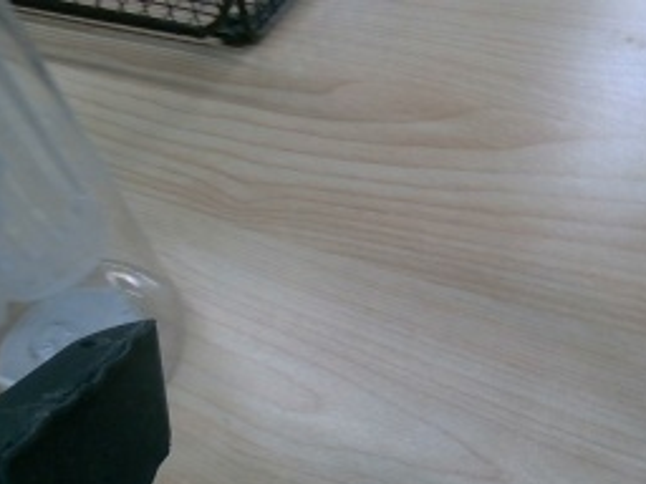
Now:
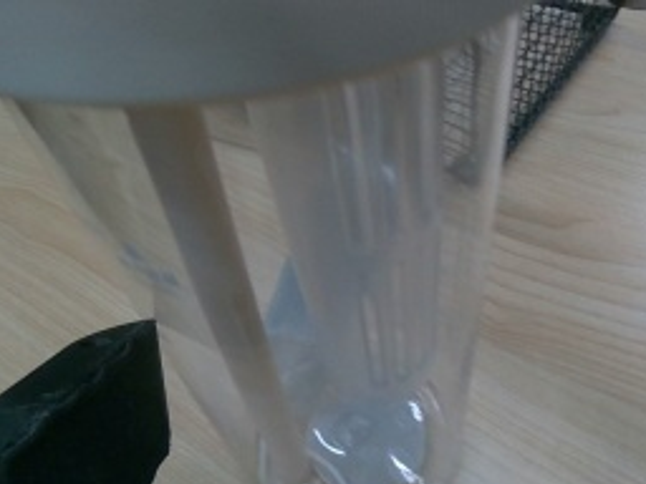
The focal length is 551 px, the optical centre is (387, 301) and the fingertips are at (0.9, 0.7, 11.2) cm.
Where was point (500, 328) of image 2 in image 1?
[245, 207]
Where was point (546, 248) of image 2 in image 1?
[303, 116]
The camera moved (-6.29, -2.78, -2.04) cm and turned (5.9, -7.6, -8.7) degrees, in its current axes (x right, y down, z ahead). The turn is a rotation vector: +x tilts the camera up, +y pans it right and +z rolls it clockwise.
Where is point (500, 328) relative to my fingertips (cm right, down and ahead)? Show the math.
Match in image 1: (245, 207)
Lens distortion: small
With the camera's turn undone = (245, 207) rotated by (-5.9, 7.6, 8.7) degrees = (333, 252)
Disparity in x = 333 - 500 = -167 px
Pixels from centre = 333 - 387 = -54 px
Depth = (focal length * move right - pixels from centre * move ahead) / disparity = (551 * (-6.29) - (-54) * (-2.04)) / (-167) = (-3465.79 - 110.16) / (-167) = -3575.95 / (-167) = 21.4 cm
Right of the camera = (x - centre x) * depth / focal length = (500 - 387) * 21.4 / 551 = 4.4 cm
Down from the camera = (y - centre y) * depth / focal length = (328 - 301) * 21.4 / 551 = 1.0 cm
Offset = (right, down, depth) - fingertips = (4.4, 1.0, 21.4) - (0.9, 0.7, 11.2) = (3.5, 0.3, 10.2) cm
Between the fingers? no
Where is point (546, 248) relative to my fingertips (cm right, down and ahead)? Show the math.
Match in image 1: (303, 116)
Lens distortion: small
With the camera's turn undone = (303, 116) rotated by (-5.9, 7.6, 8.7) degrees = (401, 174)
Disparity in x = 401 - 546 = -145 px
Pixels from centre = 401 - 387 = 14 px
Depth = (focal length * move right - pixels from centre * move ahead) / disparity = (551 * (-6.29) - 14 * (-2.04)) / (-145) = (-3465.79 - (-28.56)) / (-145) = -3437.23 / (-145) = 23.7 cm
Right of the camera = (x - centre x) * depth / focal length = (546 - 387) * 23.7 / 551 = 6.8 cm
Down from the camera = (y - centre y) * depth / focal length = (248 - 301) * 23.7 / 551 = -2.3 cm
Offset = (right, down, depth) - fingertips = (6.8, -2.3, 23.7) - (0.9, 0.7, 11.2) = (5.9, -3.0, 12.5) cm
Between the fingers? no
